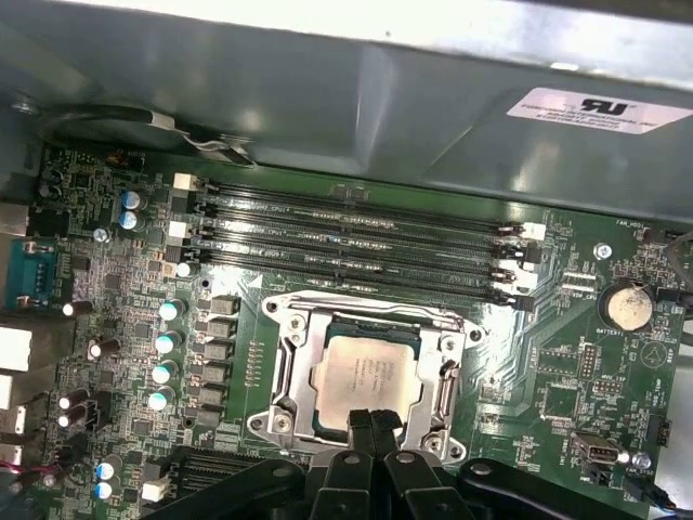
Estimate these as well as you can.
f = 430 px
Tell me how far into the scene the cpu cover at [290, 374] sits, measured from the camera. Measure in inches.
7.6 in
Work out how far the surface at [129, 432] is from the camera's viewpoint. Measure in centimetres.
20.1 cm
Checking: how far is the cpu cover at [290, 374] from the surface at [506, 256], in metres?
0.109 m
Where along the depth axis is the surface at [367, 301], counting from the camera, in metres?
0.196 m
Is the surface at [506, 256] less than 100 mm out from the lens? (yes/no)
no
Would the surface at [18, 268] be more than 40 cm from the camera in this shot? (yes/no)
no
